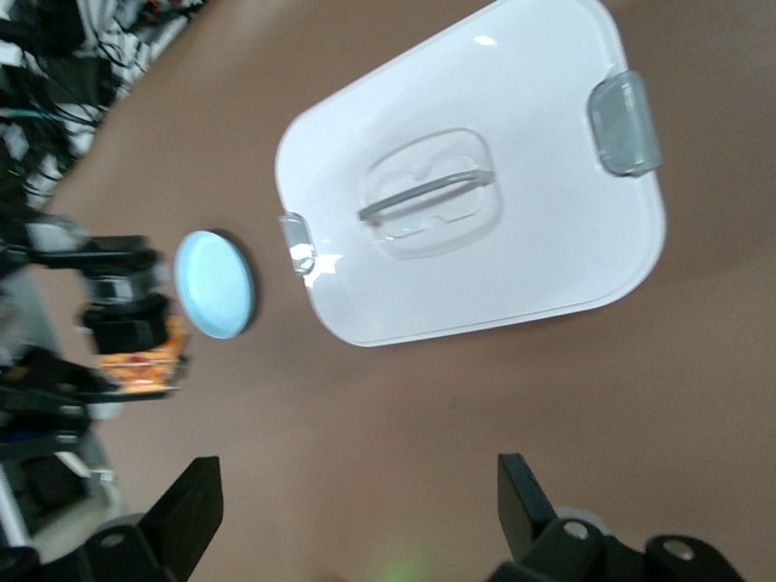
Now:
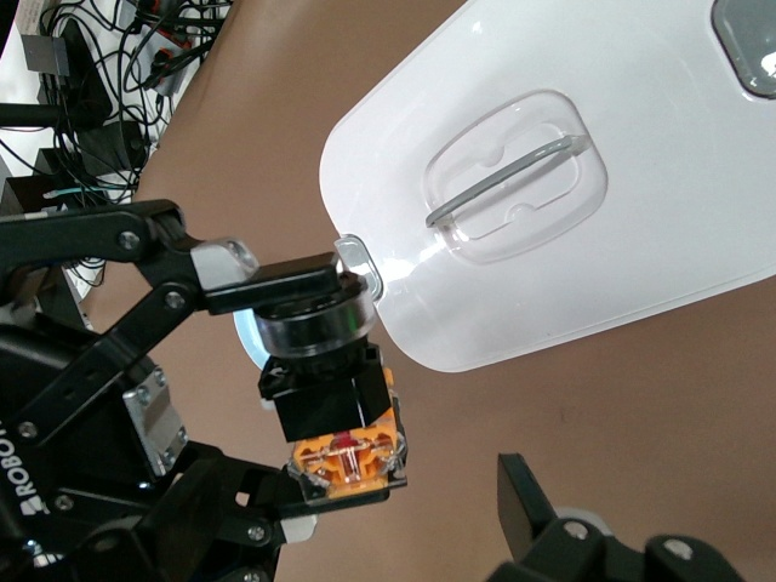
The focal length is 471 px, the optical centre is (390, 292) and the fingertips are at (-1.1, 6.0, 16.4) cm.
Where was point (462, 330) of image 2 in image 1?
[374, 311]
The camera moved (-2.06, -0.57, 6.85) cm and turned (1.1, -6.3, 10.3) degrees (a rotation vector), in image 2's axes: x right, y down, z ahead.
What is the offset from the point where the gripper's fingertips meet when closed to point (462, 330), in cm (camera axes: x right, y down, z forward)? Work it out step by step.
In image 1: (374, 311)
Lens distortion: small
Corrected for the turn = (374, 311) rotated by (-1.1, 6.3, -10.3) degrees = (430, 318)
Disparity in x = 430 - 462 = -32 px
Pixels from centre = 430 - 390 = 40 px
Depth = (focal length · move right - pixels from centre · move ahead) / disparity = (471 · (-2.06) - 40 · 6.85) / (-32) = (-970.26 - 274) / (-32) = -1244.26 / (-32) = 38.9 cm
Right of the camera = (x - centre x) · depth / focal length = (462 - 390) · 38.9 / 471 = 5.9 cm
Down from the camera = (y - centre y) · depth / focal length = (330 - 292) · 38.9 / 471 = 3.1 cm
Offset = (right, down, depth) - fingertips = (5.9, 3.1, 38.9) - (-1.1, 6.0, 16.4) = (7.0, -2.9, 22.5) cm
Would closing now pinch that exact spot? no
